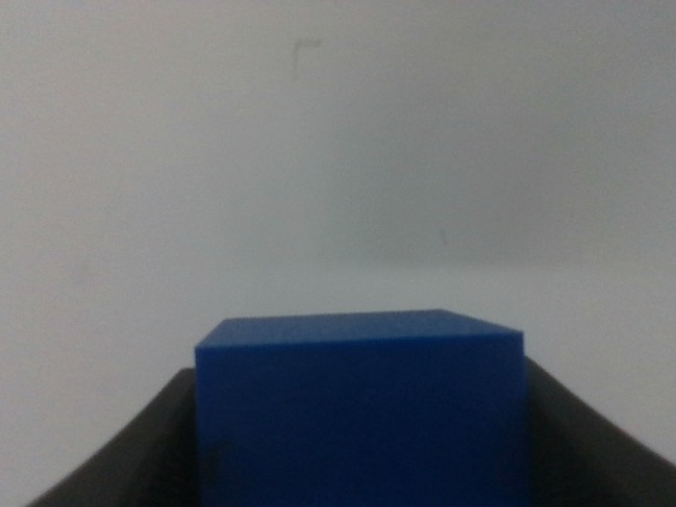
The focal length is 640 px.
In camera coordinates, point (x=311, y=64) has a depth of 0.204 m.
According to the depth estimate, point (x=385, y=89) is 0.207 m from the camera.
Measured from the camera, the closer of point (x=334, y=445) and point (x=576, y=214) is point (x=334, y=445).
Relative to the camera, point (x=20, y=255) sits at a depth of 0.198 m.
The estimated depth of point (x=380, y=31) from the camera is 0.206 m.
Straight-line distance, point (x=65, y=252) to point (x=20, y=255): 0.013 m.
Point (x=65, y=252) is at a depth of 0.199 m.
